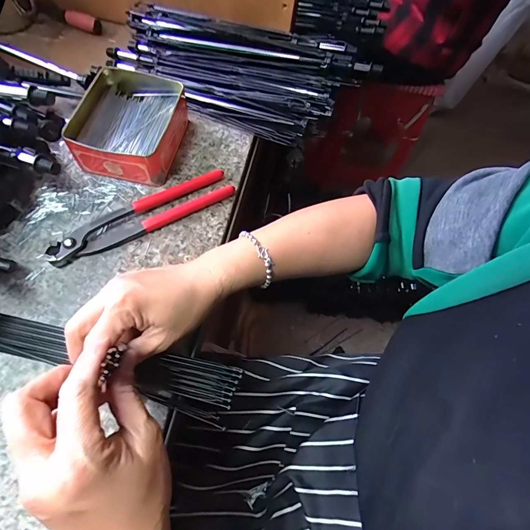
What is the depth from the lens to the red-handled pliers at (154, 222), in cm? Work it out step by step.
Edge pixels: (47, 261), (231, 185)
True size across the line of sight ≈ 21.1 cm
Size in pixels = √((231 − 47)² + (261 − 185)²) = 199 px
Focal length ≈ 320 px
Depth = focal length × true size / size in pixels = 320 × 21.1 / 199 = 33.9 cm
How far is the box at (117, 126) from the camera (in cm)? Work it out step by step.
Edge pixels: (72, 113), (183, 137)
True size across the line of sight ≈ 12.8 cm
Size in pixels = √((183 − 72)² + (137 − 113)²) = 114 px
Depth = focal length × true size / size in pixels = 320 × 12.8 / 114 = 35.9 cm
